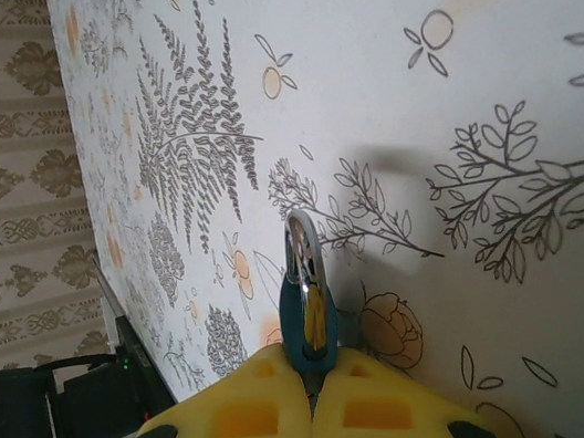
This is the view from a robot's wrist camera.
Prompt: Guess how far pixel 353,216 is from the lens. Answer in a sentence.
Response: The distance from the camera to pixel 353,216 is 9.1 cm.

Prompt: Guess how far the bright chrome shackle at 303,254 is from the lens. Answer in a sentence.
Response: The distance from the camera to the bright chrome shackle at 303,254 is 8.6 cm.

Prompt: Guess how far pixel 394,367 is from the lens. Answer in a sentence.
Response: The distance from the camera to pixel 394,367 is 9.0 cm.

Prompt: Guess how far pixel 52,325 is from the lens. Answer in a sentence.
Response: The distance from the camera to pixel 52,325 is 65.0 cm.

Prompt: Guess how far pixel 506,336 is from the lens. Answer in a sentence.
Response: The distance from the camera to pixel 506,336 is 6.5 cm.

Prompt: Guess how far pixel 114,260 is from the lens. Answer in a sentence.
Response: The distance from the camera to pixel 114,260 is 44.5 cm.

